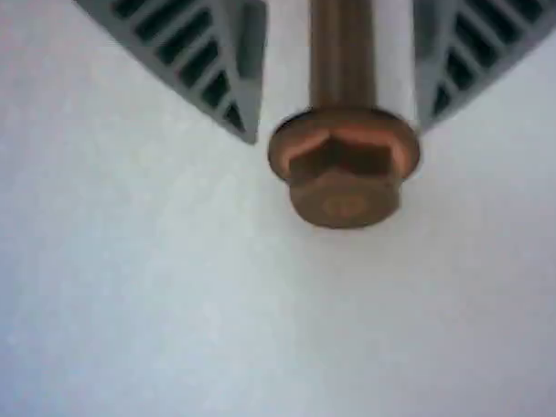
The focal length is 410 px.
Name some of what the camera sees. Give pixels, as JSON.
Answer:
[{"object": "copper bolt", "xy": [342, 171]}]

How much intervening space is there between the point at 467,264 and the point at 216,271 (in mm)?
96

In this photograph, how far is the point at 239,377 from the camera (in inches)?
7.13

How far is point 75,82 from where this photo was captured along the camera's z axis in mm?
136

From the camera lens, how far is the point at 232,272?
0.532 ft

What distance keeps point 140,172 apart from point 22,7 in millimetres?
62

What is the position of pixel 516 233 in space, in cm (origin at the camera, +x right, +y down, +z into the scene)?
(8.7, 0.9, 15.2)

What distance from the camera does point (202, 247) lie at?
15.8 cm

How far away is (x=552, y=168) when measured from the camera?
5.61 inches

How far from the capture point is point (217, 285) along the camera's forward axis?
0.16m

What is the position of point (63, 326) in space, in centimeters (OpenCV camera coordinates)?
(-9.0, 5.0, 17.4)

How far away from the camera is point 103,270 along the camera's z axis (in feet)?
0.54

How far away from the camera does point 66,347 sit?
0.586 feet

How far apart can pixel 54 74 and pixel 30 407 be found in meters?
0.15

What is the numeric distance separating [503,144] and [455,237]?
0.04m
